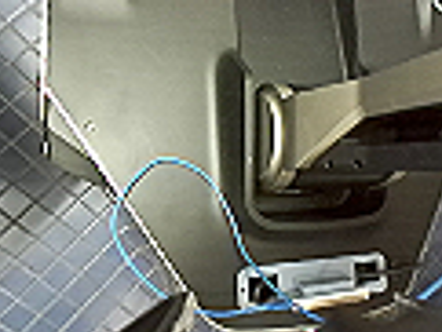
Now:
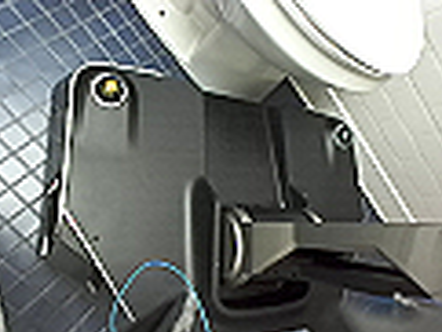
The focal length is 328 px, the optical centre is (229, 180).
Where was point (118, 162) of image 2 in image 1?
[115, 28]
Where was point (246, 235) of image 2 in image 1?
[287, 114]
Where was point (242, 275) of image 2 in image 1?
[284, 172]
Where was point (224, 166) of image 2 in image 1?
[266, 40]
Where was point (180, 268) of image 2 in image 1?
[202, 167]
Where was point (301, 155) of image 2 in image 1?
[379, 21]
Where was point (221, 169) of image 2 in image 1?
[261, 45]
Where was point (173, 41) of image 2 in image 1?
out of view
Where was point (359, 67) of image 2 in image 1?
out of view
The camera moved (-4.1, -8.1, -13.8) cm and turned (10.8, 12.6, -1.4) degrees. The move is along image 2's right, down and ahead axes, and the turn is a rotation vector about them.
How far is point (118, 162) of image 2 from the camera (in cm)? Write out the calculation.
In image 1: (115, 28)
Lens distortion: small
Without the rotation = (115, 28) rotated by (-10.8, -12.6, 1.4) degrees = (41, 83)
Parallax in y = 83 − 162 = -79 px
Pixels from centre = 83 − 180 = -97 px
Depth = (focal length × move down − pixels from centre × move ahead) / parallax = (328 × (-8.1) − (-97) × (-13.8)) / (-79) = (-2656.8 − 1338.6) / (-79) = -3995.4 / (-79) = 50.6 cm
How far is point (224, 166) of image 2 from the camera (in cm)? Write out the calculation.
In image 1: (266, 40)
Lens distortion: small
Without the rotation = (266, 40) rotated by (-10.8, -12.6, 1.4) degrees = (196, 109)
Parallax in y = 109 − 166 = -57 px
Pixels from centre = 109 − 180 = -71 px
Depth = (focal length × move down − pixels from centre × move ahead) / parallax = (328 × (-8.1) − (-71) × (-13.8)) / (-57) = (-2656.8 − 979.8) / (-57) = -3636.6 / (-57) = 63.8 cm
